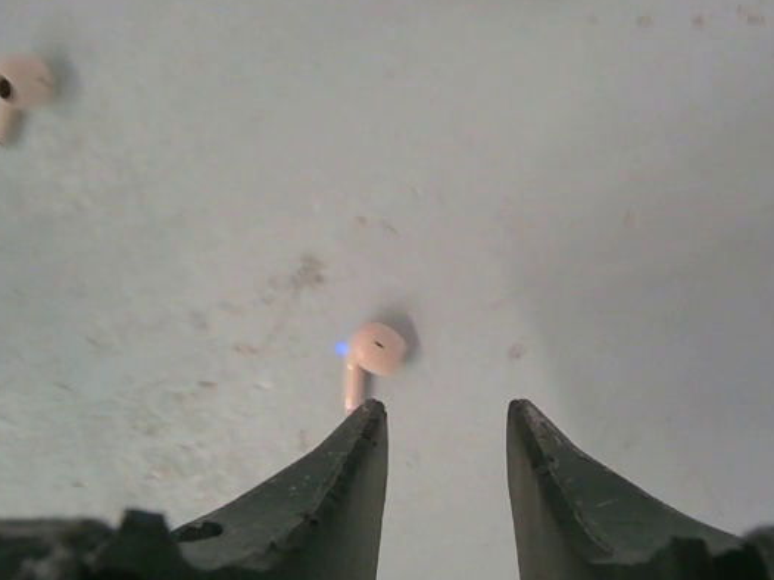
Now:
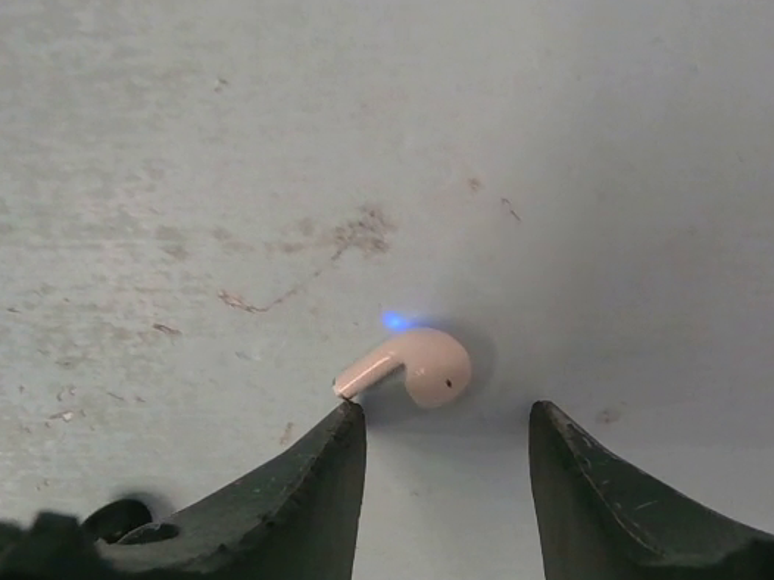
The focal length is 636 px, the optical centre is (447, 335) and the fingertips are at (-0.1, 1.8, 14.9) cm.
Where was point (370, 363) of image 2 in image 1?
[342, 368]
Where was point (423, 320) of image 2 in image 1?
[363, 320]
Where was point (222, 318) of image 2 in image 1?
[238, 363]
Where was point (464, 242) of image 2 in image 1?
[370, 258]
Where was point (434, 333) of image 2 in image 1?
[371, 324]
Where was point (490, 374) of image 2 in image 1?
[421, 345]
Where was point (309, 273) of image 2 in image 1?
[283, 313]
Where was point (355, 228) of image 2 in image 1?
[301, 273]
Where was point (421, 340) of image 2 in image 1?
[364, 330]
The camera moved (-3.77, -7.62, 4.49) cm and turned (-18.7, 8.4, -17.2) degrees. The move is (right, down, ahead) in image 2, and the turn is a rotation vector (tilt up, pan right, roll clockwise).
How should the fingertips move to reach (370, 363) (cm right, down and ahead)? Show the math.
In image 1: (342, 368)
Lens distortion: small
Corrected for the turn = (342, 368) rotated by (18.7, -8.4, 17.2) degrees = (264, 105)
Disparity in y = 105 - 363 = -258 px
Pixels from centre = 105 - 335 = -230 px
Depth = (focal length * move down - pixels from centre * move ahead) / disparity = (636 * (-7.62) - (-230) * 4.49) / (-258) = (-4846.32 - (-1032.7)) / (-258) = -3813.62 / (-258) = 14.8 cm
Right of the camera = (x - centre x) * depth / focal length = (370 - 447) * 14.8 / 636 = -1.8 cm
Down from the camera = (y - centre y) * depth / focal length = (363 - 335) * 14.8 / 636 = 0.7 cm
Offset = (right, down, depth) - fingertips = (-1.8, 0.7, 14.8) - (-0.1, 1.8, 14.9) = (-1.7, -1.1, -0.1) cm
Between the fingers? maybe
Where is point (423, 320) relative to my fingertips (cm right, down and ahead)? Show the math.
In image 1: (363, 320)
Lens distortion: small
Corrected for the turn = (363, 320) rotated by (18.7, -8.4, 17.2) degrees = (299, 59)
Disparity in y = 59 - 320 = -261 px
Pixels from centre = 59 - 335 = -276 px
Depth = (focal length * move down - pixels from centre * move ahead) / disparity = (636 * (-7.62) - (-276) * 4.49) / (-261) = (-4846.32 - (-1239.24)) / (-261) = -3607.08 / (-261) = 13.8 cm
Right of the camera = (x - centre x) * depth / focal length = (423 - 447) * 13.8 / 636 = -0.5 cm
Down from the camera = (y - centre y) * depth / focal length = (320 - 335) * 13.8 / 636 = -0.3 cm
Offset = (right, down, depth) - fingertips = (-0.5, -0.3, 13.8) - (-0.1, 1.8, 14.9) = (-0.4, -2.1, -1.1) cm
Between the fingers? no
